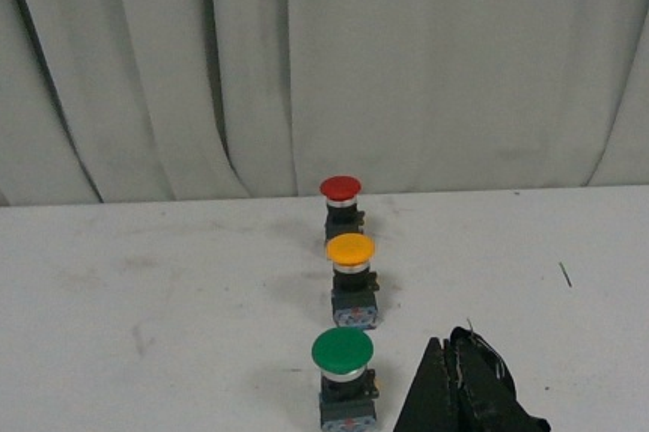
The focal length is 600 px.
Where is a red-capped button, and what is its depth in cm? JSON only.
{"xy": [339, 188], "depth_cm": 55.0}
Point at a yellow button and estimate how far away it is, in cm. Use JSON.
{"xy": [350, 249], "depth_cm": 46.2}
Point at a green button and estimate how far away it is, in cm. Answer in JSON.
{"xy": [342, 349], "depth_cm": 36.7}
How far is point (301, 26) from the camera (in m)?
0.554
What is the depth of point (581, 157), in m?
0.659
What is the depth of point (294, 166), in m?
0.659
